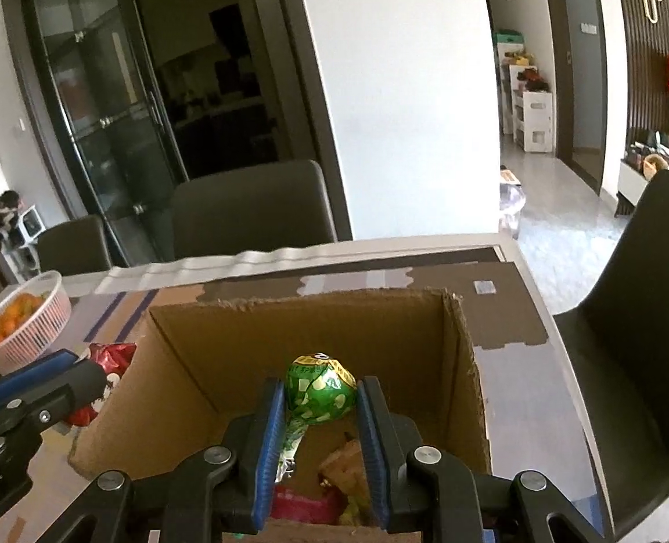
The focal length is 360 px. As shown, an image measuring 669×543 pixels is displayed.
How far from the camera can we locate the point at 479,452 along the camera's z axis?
0.450ft

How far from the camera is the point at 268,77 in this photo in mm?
1356

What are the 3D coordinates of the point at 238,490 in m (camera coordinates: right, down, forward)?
(-0.021, 0.048, 0.066)

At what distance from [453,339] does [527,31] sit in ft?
12.831

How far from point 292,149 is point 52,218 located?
1507mm

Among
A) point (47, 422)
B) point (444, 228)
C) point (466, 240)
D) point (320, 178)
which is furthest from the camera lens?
point (444, 228)

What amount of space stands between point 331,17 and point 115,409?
1215mm

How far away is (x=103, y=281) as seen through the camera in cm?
66.8

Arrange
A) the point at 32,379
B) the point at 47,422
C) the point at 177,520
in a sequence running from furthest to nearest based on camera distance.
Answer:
the point at 32,379
the point at 47,422
the point at 177,520

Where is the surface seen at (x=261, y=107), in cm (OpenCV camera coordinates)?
(-64.9, -149.3, 296.1)

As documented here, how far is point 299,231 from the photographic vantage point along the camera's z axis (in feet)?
2.297

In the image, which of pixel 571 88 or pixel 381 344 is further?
pixel 571 88

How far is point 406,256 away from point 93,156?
1.798 meters

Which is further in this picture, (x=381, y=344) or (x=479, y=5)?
(x=479, y=5)

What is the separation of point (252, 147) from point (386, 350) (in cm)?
328.6

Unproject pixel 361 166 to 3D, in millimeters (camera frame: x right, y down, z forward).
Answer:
(100, -386, 1272)

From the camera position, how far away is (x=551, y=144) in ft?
9.080

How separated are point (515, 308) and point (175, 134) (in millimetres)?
1535

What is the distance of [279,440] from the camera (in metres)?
0.093

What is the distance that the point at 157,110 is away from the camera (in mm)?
1318

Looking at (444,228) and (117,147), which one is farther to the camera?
(117,147)

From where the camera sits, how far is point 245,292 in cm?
52.9

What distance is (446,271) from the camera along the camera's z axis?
482 mm
